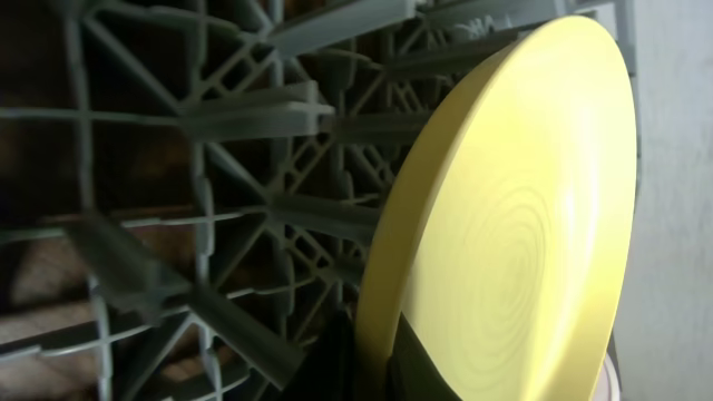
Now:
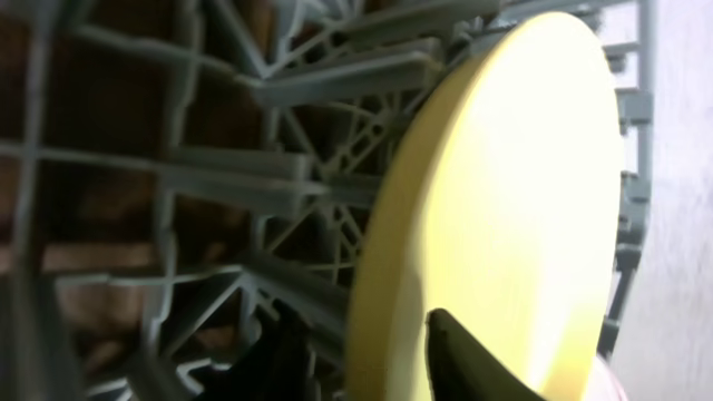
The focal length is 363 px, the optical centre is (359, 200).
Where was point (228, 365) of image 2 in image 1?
on the gripper
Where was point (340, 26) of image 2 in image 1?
out of view
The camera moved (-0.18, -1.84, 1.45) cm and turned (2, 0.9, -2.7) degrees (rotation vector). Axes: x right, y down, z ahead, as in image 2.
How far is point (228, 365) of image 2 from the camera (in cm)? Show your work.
Match in image 1: it moves with the camera, so can't triangulate
Depth ≈ 6.5 cm
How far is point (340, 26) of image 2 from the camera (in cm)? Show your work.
Match in image 1: out of view, so can't triangulate
Depth ≈ 17.2 cm
